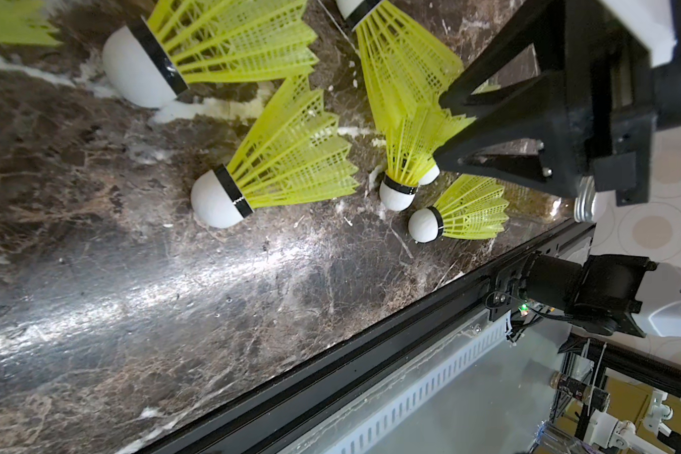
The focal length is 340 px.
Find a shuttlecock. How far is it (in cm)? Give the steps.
Pixel: (225, 31)
Opposite edges: (103, 54), (304, 8)
Size in pixels = sqrt((304 - 103)^2 + (54 - 8)^2) = 206 px
Actual size ≈ 7.8 cm
Depth = focal length * actual size / size in pixels = 340 * 7.8 / 206 = 12.9 cm
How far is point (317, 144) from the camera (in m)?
0.16
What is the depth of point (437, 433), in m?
0.44
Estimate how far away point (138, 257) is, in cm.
16.6
